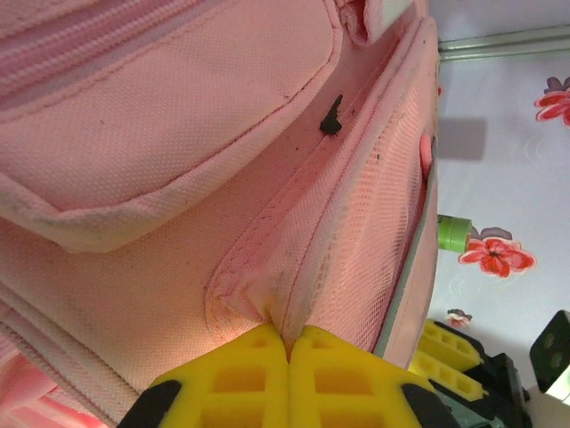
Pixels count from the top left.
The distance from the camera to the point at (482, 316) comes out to 63.3 centimetres.
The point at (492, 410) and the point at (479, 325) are 50.0 centimetres apart.
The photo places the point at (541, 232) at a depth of 58.4 centimetres.
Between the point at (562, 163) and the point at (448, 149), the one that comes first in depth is the point at (562, 163).
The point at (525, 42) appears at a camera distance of 58.3 centimetres.
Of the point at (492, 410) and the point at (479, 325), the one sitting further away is the point at (479, 325).
